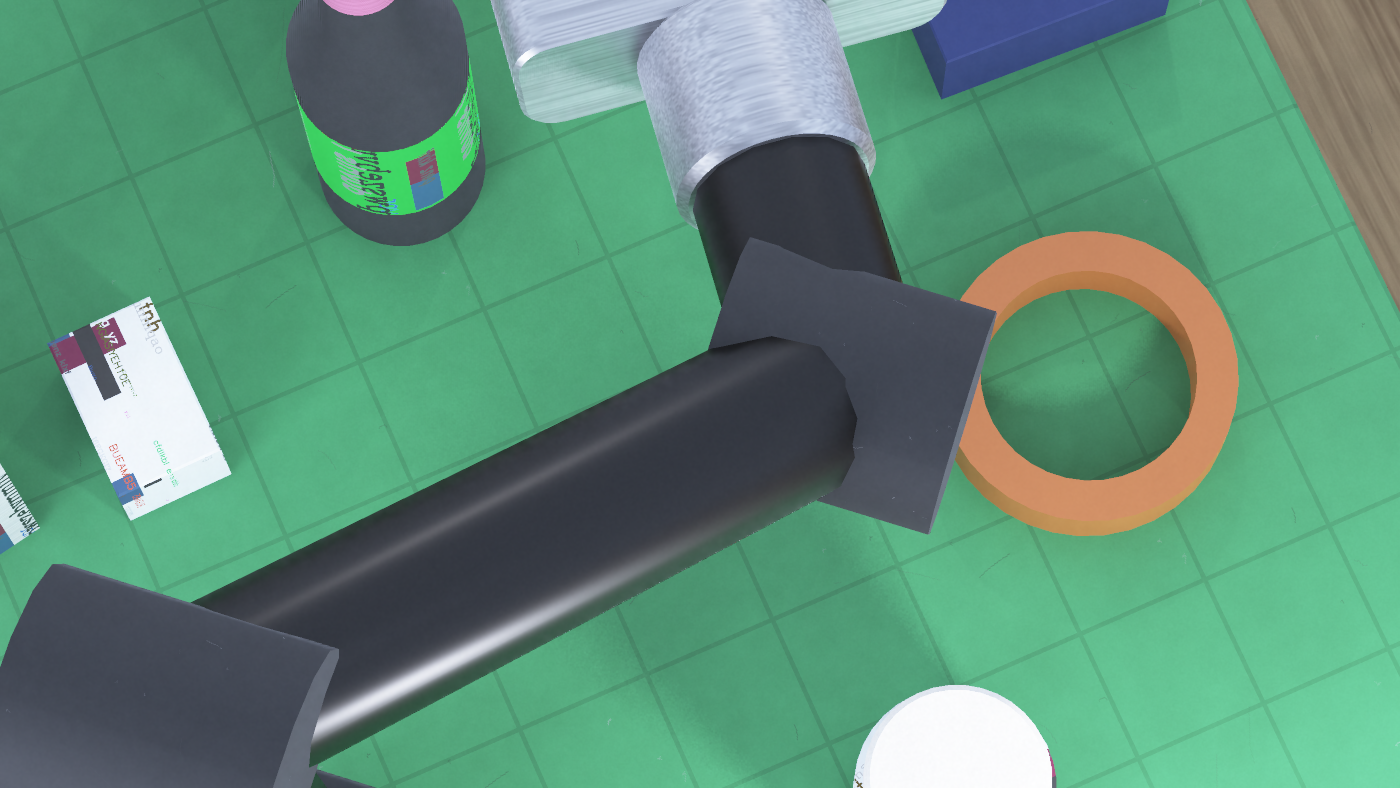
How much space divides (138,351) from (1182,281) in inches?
14.45

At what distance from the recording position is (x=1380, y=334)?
176.0cm

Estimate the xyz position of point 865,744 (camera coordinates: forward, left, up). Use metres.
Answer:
(1.640, -0.055, -0.116)

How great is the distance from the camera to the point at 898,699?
1729 mm

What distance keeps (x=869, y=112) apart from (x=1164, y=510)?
181 mm

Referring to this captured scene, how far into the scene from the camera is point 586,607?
4.368ft

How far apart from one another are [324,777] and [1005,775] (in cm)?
22.7

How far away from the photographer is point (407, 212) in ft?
5.677

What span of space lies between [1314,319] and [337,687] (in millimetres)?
599

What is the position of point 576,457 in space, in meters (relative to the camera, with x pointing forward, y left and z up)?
(1.335, 0.033, -0.017)

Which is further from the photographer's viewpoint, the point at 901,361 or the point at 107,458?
the point at 107,458

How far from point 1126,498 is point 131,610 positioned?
56.5cm

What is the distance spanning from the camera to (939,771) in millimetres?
1618

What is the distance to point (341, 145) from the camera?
166.1 centimetres

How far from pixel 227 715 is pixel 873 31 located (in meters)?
0.383

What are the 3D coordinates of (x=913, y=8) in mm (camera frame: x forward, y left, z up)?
(1500, -65, 117)

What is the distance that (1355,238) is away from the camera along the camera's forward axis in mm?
1769

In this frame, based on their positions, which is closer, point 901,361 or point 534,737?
point 901,361

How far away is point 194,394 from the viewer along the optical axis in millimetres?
1719

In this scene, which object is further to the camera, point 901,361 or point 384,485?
point 384,485

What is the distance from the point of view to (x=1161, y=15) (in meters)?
1.788
